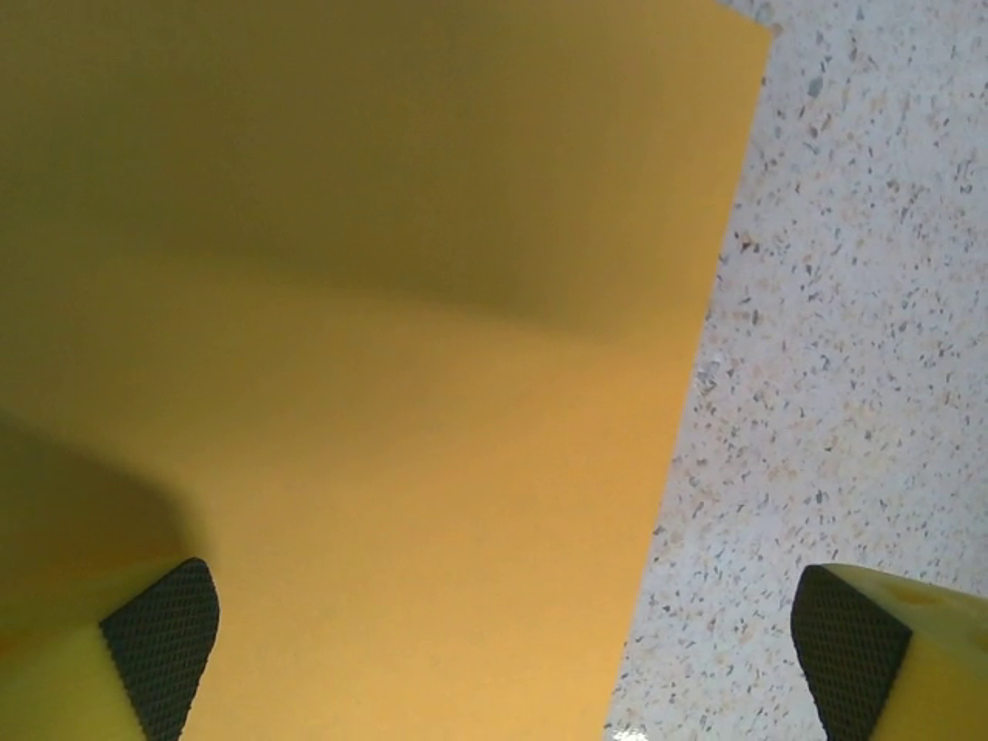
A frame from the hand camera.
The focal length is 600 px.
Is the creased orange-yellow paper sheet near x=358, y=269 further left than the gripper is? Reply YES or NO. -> YES
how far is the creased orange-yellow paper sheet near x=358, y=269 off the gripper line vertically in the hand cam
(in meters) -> 0.043 m up
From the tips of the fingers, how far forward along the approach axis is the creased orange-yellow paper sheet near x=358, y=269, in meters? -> 0.027 m
